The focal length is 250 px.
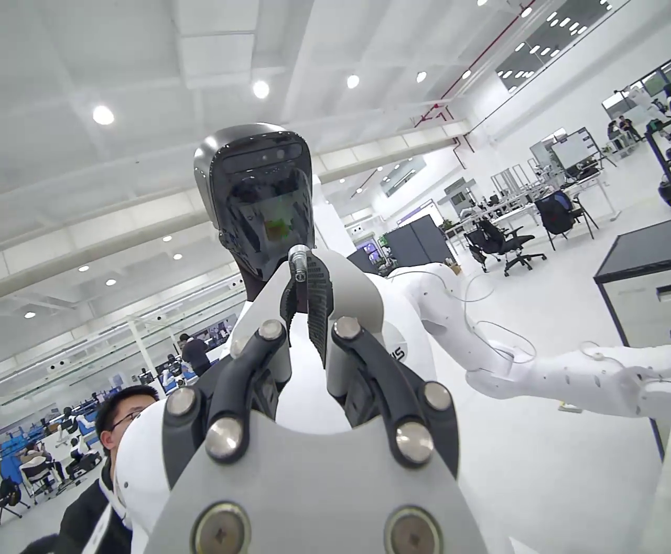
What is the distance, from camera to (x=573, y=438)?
1060 mm

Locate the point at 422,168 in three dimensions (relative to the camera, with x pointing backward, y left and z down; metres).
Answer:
(-7.070, -3.001, -2.897)

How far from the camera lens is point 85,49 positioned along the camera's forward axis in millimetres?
2505

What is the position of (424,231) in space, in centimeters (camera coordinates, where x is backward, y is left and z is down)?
(-425.8, -183.1, -63.5)

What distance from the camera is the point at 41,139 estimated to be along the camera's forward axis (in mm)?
3070

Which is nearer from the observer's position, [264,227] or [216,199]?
[216,199]

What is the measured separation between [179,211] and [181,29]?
2773 millimetres

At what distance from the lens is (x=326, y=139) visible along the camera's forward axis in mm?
5668

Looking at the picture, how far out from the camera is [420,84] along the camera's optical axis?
5.387 metres

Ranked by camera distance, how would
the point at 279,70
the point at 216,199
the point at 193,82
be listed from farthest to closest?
the point at 279,70, the point at 193,82, the point at 216,199

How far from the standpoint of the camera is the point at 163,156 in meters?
4.098

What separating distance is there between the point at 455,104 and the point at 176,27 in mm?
7168

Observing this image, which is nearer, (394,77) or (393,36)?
(393,36)

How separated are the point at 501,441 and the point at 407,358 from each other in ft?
5.217

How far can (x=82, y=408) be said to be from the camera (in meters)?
5.257

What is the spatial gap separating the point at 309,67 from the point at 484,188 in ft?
17.040

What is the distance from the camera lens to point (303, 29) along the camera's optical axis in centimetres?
334.7
